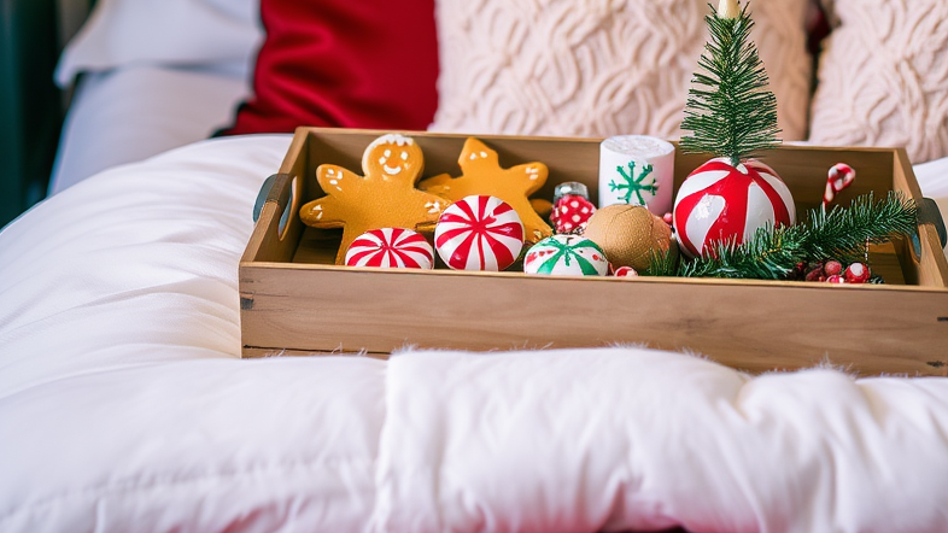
Along whichever side is longest, how long is the pine sprig at (x=800, y=241)? ~0.18 metres
Looking at this photo, what's the depth of the ruched cream pillow at (x=601, y=11)? ~1.46 metres
From the camera, how far is the wooden serving tray? ~1.20 metres
